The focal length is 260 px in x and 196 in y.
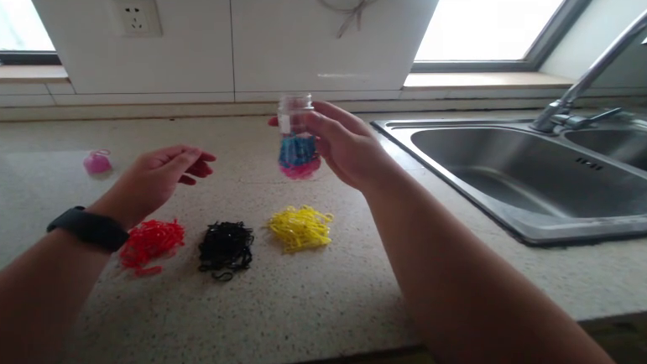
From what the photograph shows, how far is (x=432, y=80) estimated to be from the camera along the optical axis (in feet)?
2.417

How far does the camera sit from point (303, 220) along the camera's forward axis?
1.166ft

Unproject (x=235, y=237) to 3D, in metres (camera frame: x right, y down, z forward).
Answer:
(-0.108, 0.088, 0.325)

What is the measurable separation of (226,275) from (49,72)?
723mm

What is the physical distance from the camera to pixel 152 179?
0.249 meters

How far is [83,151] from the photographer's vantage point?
0.406 meters

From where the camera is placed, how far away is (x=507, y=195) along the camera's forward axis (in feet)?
2.798

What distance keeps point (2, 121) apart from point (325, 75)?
79.4 cm

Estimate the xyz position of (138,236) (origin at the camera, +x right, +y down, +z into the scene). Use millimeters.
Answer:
(-215, 86, 291)

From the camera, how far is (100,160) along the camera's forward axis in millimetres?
369

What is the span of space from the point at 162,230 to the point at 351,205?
25.5 cm

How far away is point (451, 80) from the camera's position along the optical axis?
763 mm

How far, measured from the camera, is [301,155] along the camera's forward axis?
27.8 centimetres

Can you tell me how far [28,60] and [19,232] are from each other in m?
0.657

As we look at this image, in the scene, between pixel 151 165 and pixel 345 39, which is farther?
pixel 345 39

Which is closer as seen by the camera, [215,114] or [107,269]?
[107,269]

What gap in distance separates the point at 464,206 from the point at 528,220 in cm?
7.7

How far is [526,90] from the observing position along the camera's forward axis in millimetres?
885

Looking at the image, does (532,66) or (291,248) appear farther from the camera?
(532,66)

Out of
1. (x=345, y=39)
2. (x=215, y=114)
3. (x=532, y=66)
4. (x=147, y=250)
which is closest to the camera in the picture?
(x=147, y=250)

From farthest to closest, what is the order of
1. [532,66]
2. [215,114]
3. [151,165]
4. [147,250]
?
1. [532,66]
2. [215,114]
3. [147,250]
4. [151,165]

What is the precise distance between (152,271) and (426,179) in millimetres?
436

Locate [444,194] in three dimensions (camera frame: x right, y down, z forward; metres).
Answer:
(0.181, 0.018, 0.475)
